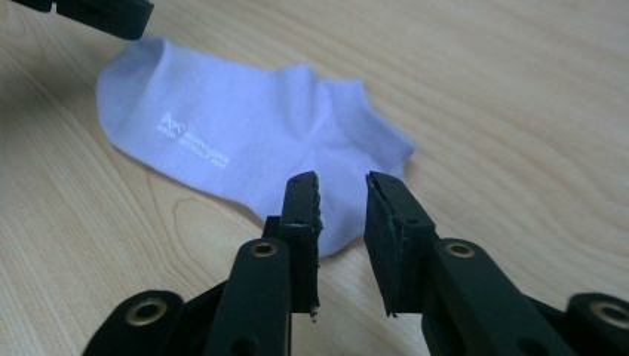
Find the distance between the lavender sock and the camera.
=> Around 0.170 metres.
